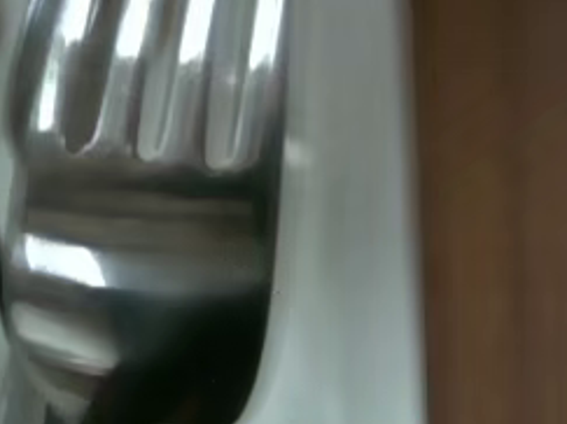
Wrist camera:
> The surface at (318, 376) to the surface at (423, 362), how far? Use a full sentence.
The segment joining the surface at (318, 376) and the surface at (423, 362) has a length of 71 mm.
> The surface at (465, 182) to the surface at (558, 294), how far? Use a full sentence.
The segment joining the surface at (465, 182) and the surface at (558, 294) has a length of 52 mm.
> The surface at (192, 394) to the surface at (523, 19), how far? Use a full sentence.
The segment joining the surface at (192, 394) and the surface at (523, 19) has a length of 182 mm.
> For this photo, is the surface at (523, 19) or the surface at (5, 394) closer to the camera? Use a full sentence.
Of the two, the surface at (523, 19) and the surface at (5, 394), the one nearest the camera is the surface at (5, 394).
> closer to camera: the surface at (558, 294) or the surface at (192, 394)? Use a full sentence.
Of the surface at (192, 394) and the surface at (558, 294), the one nearer the lens is the surface at (192, 394).
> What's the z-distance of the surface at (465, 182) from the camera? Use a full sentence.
The surface at (465, 182) appears at a camera distance of 229 mm.
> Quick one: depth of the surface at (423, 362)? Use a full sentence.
Measured from the camera, the surface at (423, 362) is 228 mm away.
